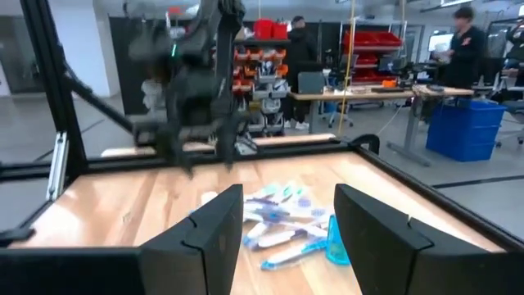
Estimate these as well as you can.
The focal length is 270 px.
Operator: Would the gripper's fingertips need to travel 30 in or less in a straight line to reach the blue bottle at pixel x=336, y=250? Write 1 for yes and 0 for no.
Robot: 1
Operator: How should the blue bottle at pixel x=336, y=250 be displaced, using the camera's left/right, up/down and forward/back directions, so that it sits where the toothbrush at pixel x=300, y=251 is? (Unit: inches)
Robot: left by 1.8 in / down by 0.3 in / forward by 0.7 in
